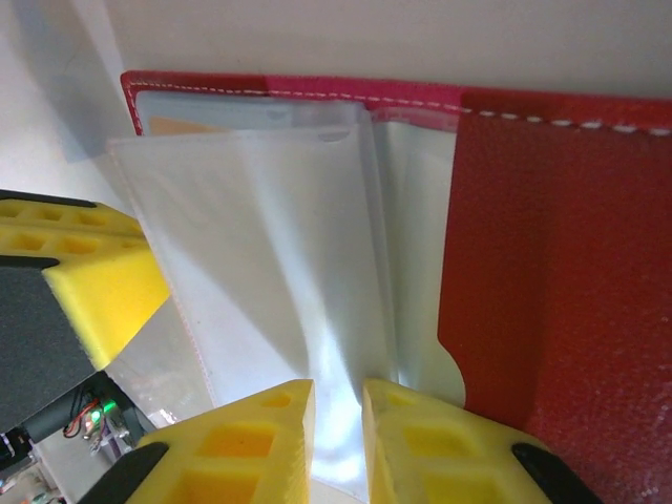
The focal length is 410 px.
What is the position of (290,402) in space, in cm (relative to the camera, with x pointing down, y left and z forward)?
(2.9, 0.8, 7.9)

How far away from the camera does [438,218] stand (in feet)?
0.205

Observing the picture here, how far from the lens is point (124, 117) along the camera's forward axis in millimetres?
137

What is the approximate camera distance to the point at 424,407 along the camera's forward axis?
0.247ft

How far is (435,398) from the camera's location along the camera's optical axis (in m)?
0.082

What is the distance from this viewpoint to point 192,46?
0.097m

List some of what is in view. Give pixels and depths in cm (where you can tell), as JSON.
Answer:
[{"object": "raised clear pocket leaf", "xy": [284, 230]}, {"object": "red card holder", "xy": [555, 263], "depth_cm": 5.6}]

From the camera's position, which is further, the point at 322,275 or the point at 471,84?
the point at 322,275

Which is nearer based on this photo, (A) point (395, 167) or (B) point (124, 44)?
(A) point (395, 167)

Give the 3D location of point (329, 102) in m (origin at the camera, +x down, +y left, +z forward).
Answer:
(-0.026, 0.001, 0.071)

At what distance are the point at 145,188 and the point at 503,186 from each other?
3.19 inches

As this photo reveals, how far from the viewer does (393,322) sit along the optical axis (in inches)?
3.14

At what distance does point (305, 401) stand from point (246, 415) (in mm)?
11

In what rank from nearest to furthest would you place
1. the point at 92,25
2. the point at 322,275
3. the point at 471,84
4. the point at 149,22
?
the point at 471,84 → the point at 322,275 → the point at 149,22 → the point at 92,25

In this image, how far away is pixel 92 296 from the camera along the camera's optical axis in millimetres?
111

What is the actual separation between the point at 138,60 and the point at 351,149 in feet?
0.282

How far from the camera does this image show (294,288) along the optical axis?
0.285 ft

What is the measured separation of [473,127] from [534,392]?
4.3 cm
